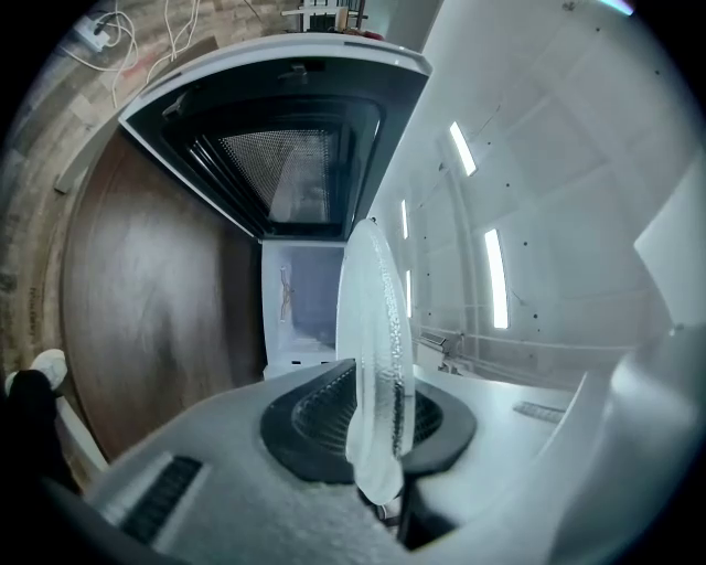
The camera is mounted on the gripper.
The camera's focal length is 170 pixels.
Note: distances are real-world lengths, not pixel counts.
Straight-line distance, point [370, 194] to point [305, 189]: 9.9 centimetres.
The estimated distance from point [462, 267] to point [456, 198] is 156.9 centimetres.
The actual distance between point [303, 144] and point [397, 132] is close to 9.6 centimetres.
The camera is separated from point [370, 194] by 19.2 centimetres.
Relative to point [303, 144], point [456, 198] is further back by 301.3 centimetres.
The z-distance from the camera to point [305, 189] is 21.9 centimetres.
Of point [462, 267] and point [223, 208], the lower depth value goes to point [223, 208].
